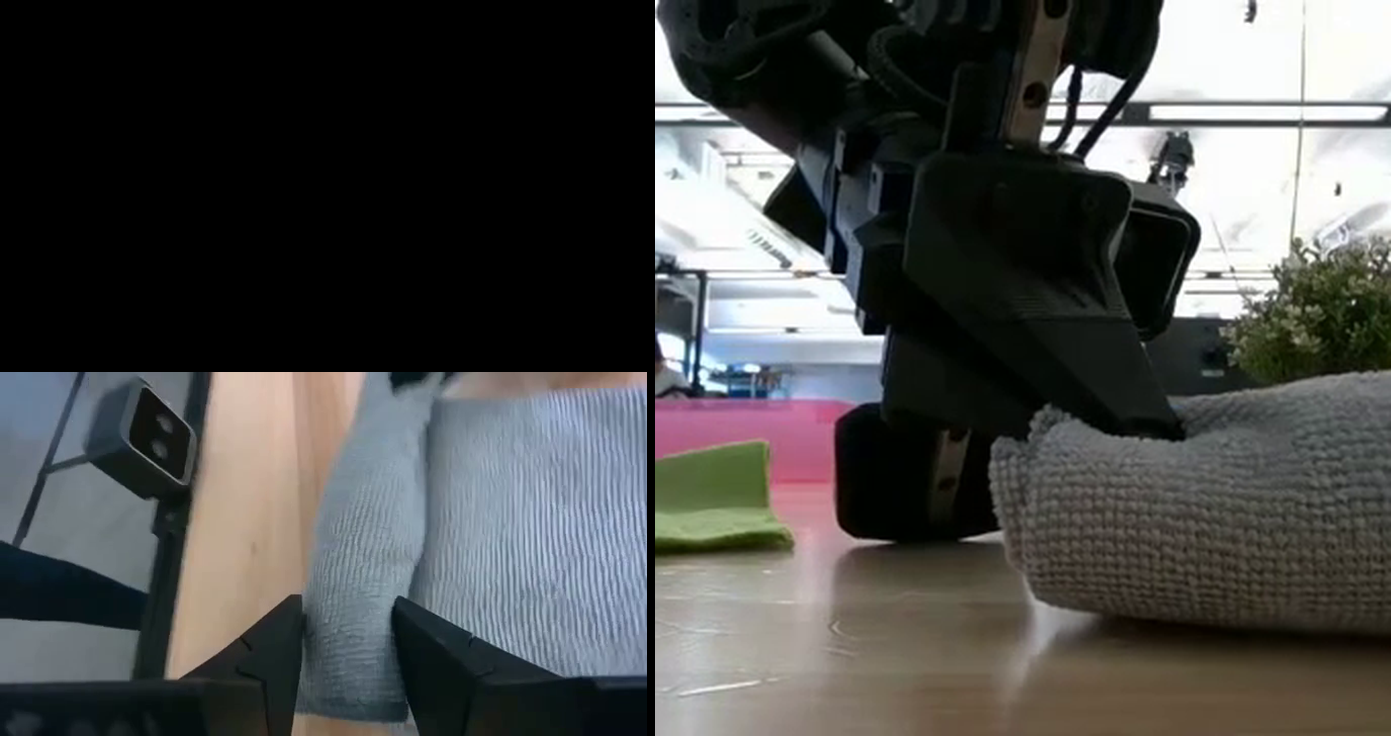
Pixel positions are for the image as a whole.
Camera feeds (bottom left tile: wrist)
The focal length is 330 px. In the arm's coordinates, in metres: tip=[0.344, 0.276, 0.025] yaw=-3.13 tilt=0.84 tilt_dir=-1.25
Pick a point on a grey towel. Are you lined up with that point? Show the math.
Grey towel: pixel (354, 576)
Going straight down, the gripper lands at: (355, 610)
Error right in the image ≈ 0.004 m
Error up in the image ≈ 0.006 m
Image right, in the arm's axes = (cos(yaw), sin(yaw)) = (cos(-3.13), sin(-3.13)) = (-1.000, -0.012)
Image up, in the arm's axes = (-sin(yaw), cos(yaw)) = (0.012, -1.000)
Move = error right × image right + error up × image up = 0.004 × (-1.000, -0.012) + 0.006 × (0.012, -1.000) = (-0.004, -0.006) m
Target = tip + move = (0.344, 0.276) + (-0.004, -0.006) = (0.340, 0.270) m
Length of the move = √((-0.004)² + (-0.006)²) = 0.007 m
Lined up (within 0.02 m)? 0.007 < 0.02, so yes
